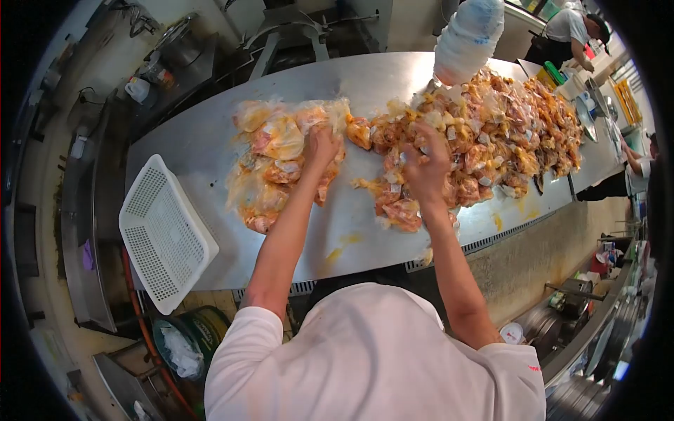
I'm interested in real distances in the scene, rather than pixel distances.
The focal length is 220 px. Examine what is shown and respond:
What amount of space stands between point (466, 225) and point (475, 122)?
292mm

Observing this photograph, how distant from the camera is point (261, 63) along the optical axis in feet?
4.344

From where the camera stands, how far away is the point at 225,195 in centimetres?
59.1

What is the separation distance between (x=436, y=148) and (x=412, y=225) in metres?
0.245

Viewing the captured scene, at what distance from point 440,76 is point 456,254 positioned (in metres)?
0.532

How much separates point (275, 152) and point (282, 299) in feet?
1.225

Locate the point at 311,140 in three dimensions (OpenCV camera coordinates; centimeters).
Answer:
(-6.0, -16.6, 49.5)

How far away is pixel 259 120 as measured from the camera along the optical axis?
0.572 meters

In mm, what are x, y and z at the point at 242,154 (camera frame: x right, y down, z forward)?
(-287, -169, 601)

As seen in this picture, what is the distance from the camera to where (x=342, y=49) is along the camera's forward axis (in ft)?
4.578

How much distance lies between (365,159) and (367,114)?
0.480 ft

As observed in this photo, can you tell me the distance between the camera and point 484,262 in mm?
1279

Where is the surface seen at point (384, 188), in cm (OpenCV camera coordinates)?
(11.8, -5.4, 53.0)

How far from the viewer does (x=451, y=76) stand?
1.555 ft

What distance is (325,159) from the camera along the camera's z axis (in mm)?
461

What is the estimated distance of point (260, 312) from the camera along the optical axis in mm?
252

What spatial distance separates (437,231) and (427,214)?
0.110ft

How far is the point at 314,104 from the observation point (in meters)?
0.583
